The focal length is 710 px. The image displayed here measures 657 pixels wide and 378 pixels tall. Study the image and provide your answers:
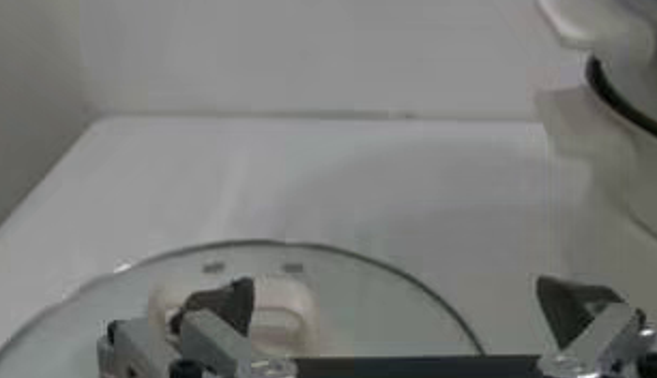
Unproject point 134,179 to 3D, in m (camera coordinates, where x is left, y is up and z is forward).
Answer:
(0.168, 0.010, 0.622)

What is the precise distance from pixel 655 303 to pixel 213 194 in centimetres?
35.5

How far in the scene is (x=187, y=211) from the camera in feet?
1.880

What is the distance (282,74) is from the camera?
70.8 centimetres

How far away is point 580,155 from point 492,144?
302 millimetres

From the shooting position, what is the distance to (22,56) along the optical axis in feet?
2.352

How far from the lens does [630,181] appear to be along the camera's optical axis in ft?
1.195

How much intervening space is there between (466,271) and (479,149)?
19.5 centimetres

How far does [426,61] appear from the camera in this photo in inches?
27.25

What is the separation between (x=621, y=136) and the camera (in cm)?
35.8

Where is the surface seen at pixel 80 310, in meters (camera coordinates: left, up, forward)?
(0.158, -0.076, 0.466)

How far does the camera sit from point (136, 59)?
711 millimetres

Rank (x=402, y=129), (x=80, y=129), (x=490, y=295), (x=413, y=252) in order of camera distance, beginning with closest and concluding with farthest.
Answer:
(x=490, y=295)
(x=413, y=252)
(x=402, y=129)
(x=80, y=129)

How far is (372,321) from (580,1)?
226 millimetres

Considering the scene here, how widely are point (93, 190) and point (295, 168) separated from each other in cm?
17.1

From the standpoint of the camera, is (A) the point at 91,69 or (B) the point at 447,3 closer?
(B) the point at 447,3

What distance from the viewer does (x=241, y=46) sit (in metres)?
0.697

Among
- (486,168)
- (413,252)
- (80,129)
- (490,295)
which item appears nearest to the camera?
(490,295)

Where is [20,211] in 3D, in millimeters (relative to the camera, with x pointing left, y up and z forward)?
(248, -17, 582)

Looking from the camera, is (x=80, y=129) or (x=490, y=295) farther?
(x=80, y=129)

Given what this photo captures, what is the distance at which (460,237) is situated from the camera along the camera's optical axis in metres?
0.534

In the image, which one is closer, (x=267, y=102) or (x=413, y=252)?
(x=413, y=252)

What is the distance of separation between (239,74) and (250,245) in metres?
0.251
